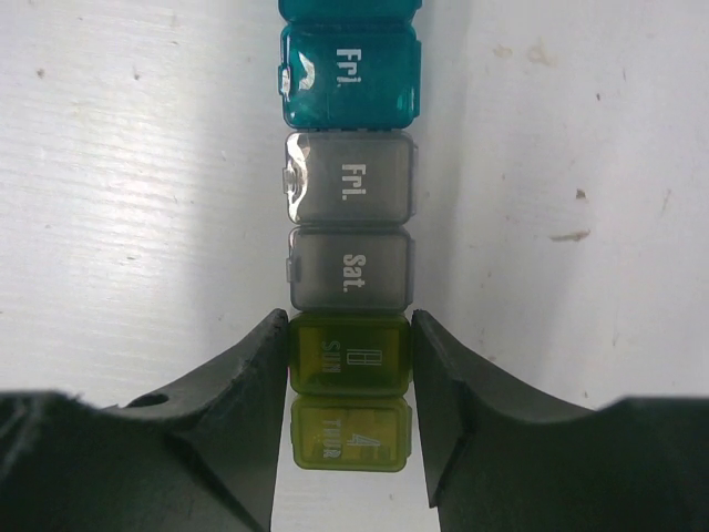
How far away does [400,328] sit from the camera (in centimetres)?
13.7

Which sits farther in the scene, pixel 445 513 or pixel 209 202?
pixel 209 202

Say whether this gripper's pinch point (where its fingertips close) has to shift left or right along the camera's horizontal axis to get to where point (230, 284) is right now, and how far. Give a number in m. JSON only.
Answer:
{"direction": "left", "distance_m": 0.044}

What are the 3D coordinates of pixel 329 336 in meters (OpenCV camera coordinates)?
(-0.008, 0.021, 0.137)

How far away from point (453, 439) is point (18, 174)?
0.516ft

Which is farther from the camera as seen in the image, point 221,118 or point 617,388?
point 617,388

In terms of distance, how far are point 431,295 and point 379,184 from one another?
5.6 centimetres

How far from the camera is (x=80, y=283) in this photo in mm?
152

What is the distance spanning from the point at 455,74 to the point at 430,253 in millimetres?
63

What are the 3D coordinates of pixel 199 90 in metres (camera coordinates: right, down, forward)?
(-0.052, -0.059, 0.142)

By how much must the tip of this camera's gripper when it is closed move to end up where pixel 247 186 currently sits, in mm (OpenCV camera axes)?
(-36, -46, 1)

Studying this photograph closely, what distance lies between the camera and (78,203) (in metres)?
0.146

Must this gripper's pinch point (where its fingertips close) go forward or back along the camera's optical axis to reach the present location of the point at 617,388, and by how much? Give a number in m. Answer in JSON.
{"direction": "forward", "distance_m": 0.036}

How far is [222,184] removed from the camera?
0.149 metres

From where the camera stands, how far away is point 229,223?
0.500 feet

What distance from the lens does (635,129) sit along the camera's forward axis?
0.525 ft

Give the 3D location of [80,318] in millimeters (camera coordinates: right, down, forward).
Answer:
(-100, 18, 154)

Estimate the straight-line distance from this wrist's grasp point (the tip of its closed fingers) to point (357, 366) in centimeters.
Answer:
1.7

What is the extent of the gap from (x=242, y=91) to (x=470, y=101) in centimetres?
7.9

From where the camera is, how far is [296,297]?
13.6 cm

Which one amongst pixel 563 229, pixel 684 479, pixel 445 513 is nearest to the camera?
pixel 684 479

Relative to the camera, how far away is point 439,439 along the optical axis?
4.00 inches

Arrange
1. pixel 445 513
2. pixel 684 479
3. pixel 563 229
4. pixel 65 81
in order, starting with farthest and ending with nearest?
1. pixel 563 229
2. pixel 65 81
3. pixel 445 513
4. pixel 684 479

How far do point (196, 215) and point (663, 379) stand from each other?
20.5 centimetres

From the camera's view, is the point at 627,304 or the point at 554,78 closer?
the point at 554,78

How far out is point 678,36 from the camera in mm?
154

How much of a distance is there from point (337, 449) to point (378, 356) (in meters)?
0.034
